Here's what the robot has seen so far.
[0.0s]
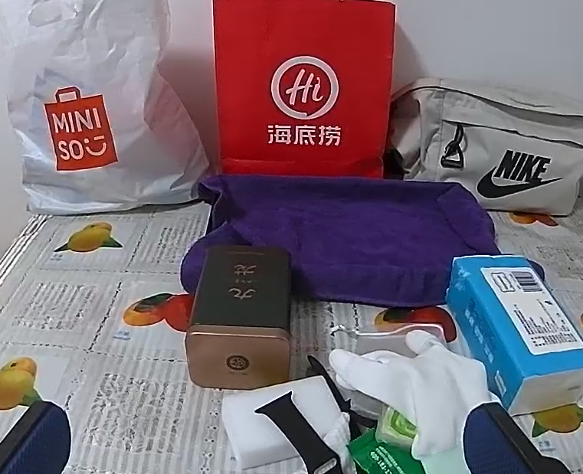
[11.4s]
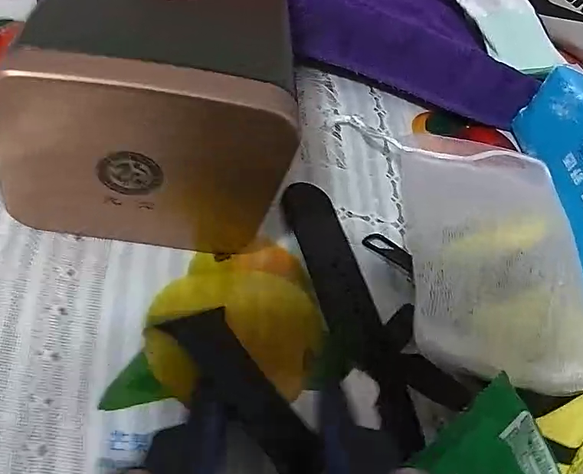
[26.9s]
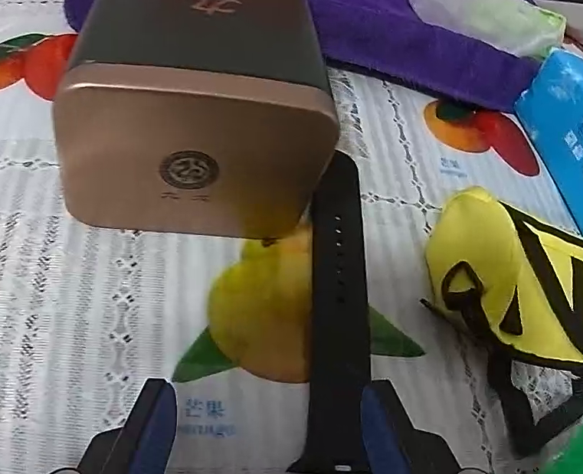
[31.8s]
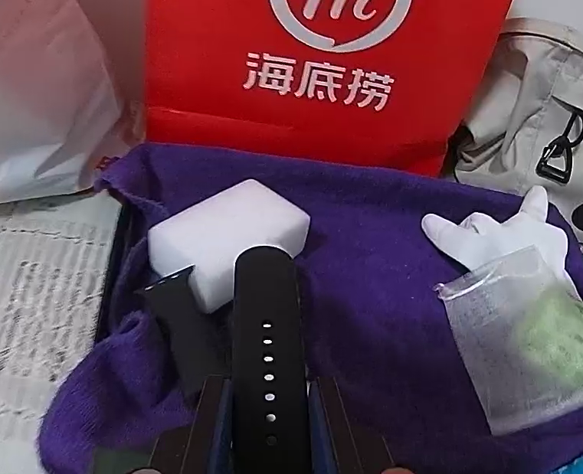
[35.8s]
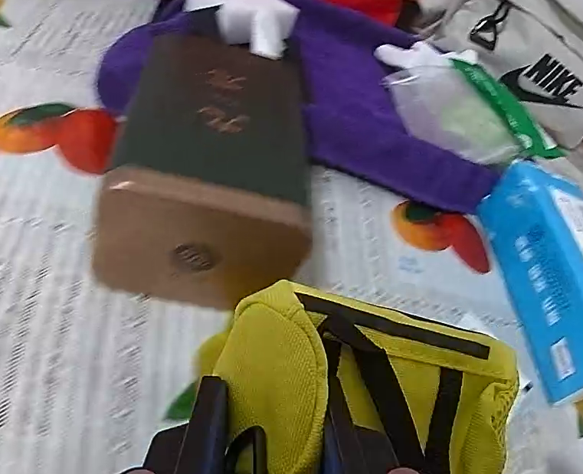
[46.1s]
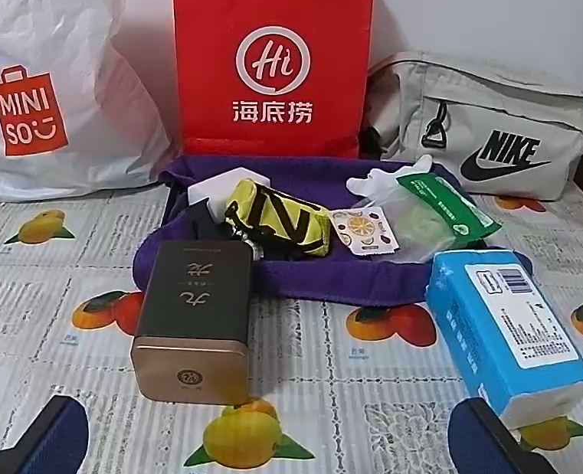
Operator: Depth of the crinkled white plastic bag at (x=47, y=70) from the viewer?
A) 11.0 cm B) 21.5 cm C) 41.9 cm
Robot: C
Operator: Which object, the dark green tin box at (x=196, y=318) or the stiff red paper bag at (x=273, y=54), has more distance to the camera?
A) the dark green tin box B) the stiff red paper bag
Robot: B
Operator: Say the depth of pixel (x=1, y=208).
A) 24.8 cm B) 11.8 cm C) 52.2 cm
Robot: C
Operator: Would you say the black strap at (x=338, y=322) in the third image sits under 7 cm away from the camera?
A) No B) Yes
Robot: A
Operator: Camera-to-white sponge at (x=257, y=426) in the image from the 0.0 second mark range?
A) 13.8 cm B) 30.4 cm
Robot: B
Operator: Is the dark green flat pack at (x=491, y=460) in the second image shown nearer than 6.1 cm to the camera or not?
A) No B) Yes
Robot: A
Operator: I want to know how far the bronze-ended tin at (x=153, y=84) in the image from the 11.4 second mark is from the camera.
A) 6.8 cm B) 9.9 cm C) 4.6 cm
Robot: B
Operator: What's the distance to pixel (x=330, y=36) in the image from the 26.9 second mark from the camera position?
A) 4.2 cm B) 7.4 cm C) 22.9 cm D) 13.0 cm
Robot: C
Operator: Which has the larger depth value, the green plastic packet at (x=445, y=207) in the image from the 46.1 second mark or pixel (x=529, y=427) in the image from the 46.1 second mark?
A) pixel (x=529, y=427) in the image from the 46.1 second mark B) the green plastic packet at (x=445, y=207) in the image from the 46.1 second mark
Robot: B
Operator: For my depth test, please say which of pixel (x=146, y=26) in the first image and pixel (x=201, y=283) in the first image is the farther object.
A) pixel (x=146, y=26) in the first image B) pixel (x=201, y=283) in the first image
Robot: A
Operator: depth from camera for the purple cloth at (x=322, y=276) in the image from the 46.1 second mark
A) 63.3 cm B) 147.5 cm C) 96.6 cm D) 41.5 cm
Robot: D
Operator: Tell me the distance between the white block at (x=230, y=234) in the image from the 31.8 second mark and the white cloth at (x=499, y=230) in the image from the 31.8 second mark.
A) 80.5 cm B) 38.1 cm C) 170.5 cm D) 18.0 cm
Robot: D
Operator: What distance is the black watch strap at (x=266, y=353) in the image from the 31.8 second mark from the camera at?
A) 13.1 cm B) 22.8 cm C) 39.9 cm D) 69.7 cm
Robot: A
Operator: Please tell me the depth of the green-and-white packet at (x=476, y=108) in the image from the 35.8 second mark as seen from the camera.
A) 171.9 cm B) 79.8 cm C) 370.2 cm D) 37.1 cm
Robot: D
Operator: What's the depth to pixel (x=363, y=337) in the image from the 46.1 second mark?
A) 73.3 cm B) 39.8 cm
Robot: B
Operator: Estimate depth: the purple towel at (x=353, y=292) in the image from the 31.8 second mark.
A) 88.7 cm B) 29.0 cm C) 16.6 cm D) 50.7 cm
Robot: B
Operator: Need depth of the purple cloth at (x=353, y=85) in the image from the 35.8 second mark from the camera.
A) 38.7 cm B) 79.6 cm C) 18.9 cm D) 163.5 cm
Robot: A
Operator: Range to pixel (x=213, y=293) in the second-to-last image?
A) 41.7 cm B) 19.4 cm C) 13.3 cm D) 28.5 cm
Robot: B
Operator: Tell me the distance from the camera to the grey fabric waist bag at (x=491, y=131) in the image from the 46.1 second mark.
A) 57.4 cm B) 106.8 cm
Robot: A
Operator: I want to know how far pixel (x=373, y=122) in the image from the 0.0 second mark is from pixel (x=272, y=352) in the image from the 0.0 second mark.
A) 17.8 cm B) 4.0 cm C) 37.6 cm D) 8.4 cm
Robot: C
